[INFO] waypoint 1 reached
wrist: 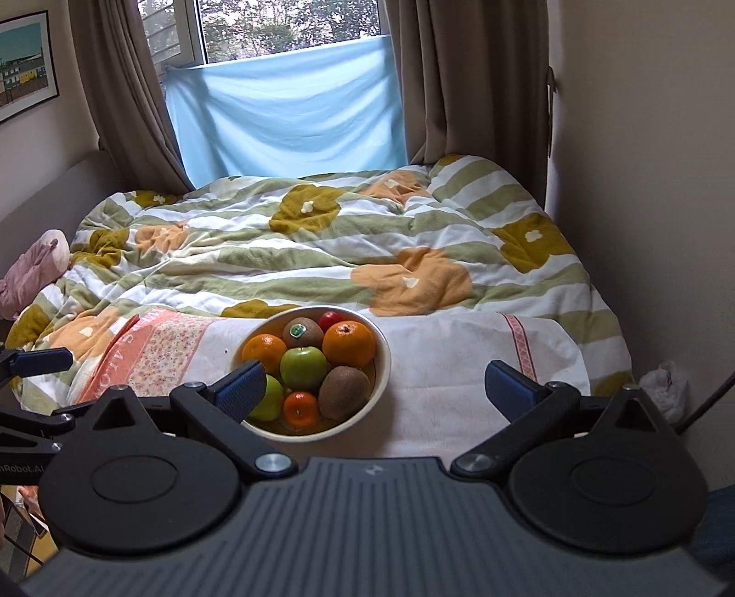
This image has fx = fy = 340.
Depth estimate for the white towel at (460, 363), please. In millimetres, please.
402
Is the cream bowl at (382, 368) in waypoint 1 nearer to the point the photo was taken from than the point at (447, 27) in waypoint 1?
Yes
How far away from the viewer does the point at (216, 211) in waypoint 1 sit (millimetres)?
1214
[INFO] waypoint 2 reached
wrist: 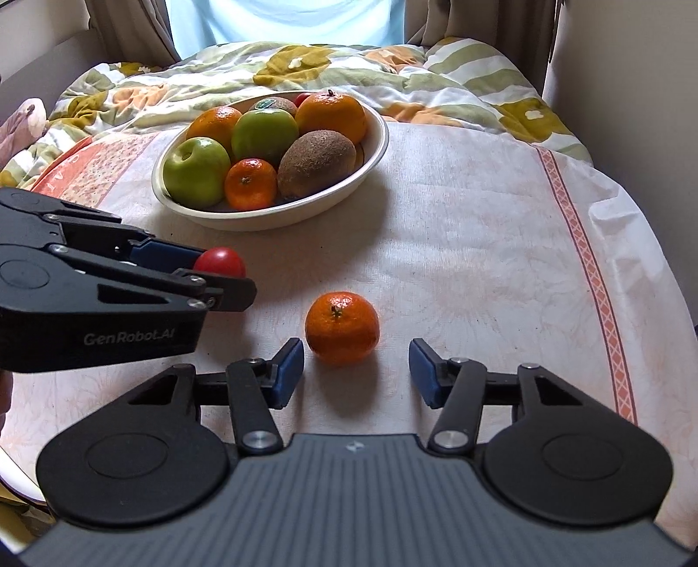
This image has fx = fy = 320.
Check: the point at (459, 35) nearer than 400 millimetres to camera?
No
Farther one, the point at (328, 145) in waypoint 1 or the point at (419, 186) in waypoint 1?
point at (328, 145) in waypoint 1
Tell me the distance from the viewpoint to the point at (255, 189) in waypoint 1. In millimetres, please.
1233
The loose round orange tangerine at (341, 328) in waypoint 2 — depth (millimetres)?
148
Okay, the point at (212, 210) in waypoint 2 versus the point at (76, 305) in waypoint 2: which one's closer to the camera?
point at (76, 305) in waypoint 2
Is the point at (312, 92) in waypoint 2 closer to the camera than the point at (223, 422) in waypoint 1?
No
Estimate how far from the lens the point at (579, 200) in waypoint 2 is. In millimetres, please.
245
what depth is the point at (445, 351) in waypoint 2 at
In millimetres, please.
169
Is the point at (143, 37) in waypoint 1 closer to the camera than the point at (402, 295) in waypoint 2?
No
